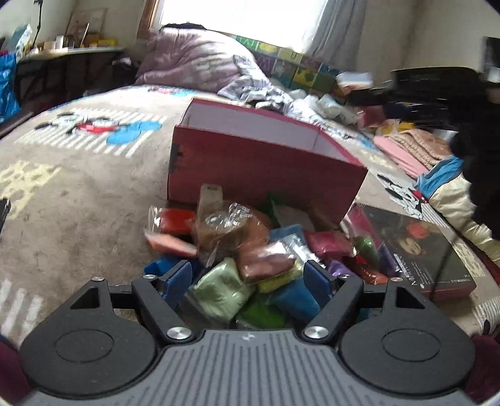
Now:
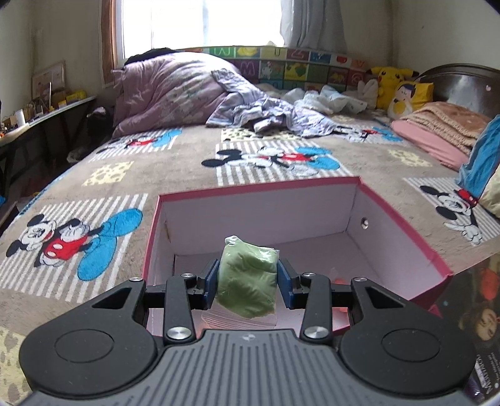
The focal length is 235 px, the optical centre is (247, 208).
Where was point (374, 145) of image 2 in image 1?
[350, 144]
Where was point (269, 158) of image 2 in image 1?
hidden
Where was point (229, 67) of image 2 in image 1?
[249, 55]
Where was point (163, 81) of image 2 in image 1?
[191, 50]
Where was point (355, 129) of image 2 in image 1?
[340, 131]
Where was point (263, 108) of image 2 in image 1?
[267, 94]
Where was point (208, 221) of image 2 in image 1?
[216, 123]
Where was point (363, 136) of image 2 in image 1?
[344, 137]
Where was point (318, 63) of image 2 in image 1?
[327, 74]
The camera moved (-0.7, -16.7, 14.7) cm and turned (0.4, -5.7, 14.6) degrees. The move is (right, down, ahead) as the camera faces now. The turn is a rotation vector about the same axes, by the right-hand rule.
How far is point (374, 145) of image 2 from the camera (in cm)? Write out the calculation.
Match in image 1: (350, 144)
Lens distortion: too large to triangulate
Depth by eye ~ 77.0 cm
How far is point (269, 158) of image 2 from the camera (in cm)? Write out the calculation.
Match in image 1: hidden, so can't triangulate
Depth by eye ~ 64.5 cm
